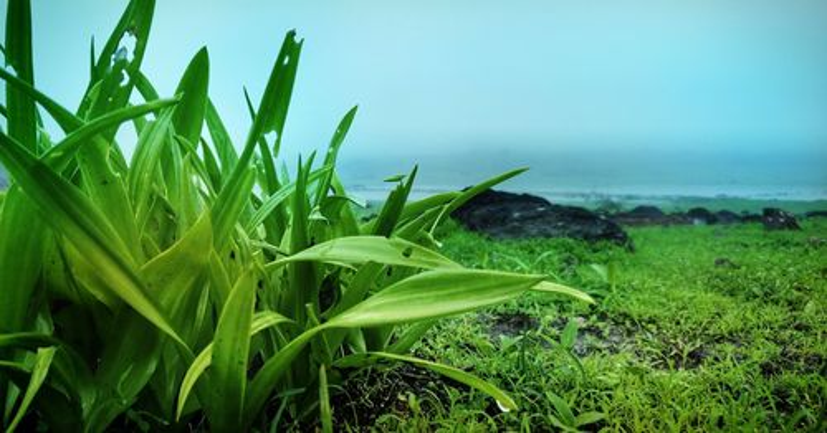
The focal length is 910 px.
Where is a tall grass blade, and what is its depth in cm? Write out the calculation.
Location: (437, 369)
Edge pixels: (339, 359), (515, 402)
Apparent size = sqrt((515 - 339)^2 + (402 - 359)^2) = 181 px
Real size ≈ 14.7 cm
Distance from the camera = focal length * real size / apparent size = 910 * 14.7 / 181 = 73.9 cm
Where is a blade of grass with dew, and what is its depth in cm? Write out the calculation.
Location: (397, 309)
Edge pixels: (252, 382), (540, 276)
Apparent size = sqrt((540 - 252)^2 + (382 - 276)^2) = 307 px
Real size ≈ 25.5 cm
Distance from the camera = focal length * real size / apparent size = 910 * 25.5 / 307 = 75.6 cm
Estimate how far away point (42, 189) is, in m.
0.675
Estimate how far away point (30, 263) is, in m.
0.742
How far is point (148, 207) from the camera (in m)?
0.851
